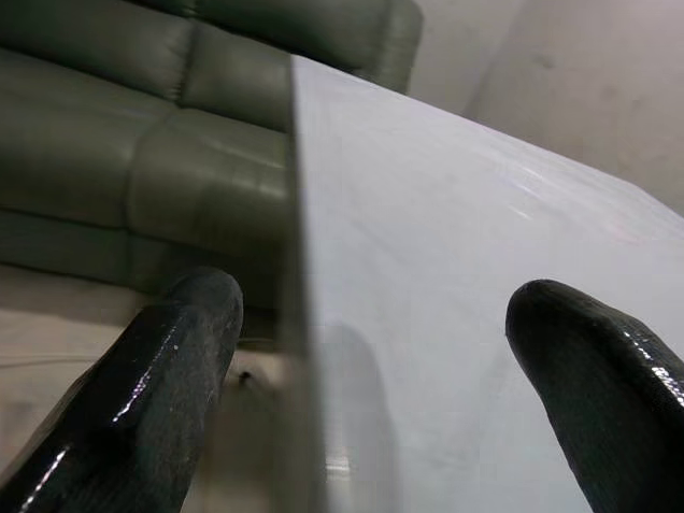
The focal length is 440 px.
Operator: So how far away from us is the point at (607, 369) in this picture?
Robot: approx. 0.069 m
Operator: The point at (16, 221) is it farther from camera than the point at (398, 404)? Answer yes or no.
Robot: yes
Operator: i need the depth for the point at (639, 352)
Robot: approx. 0.066 m
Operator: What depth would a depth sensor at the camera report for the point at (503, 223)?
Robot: approx. 0.376 m
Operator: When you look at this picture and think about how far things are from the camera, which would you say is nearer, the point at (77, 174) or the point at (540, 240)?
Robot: the point at (540, 240)
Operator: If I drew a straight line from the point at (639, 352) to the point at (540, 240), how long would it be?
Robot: approx. 0.332 m
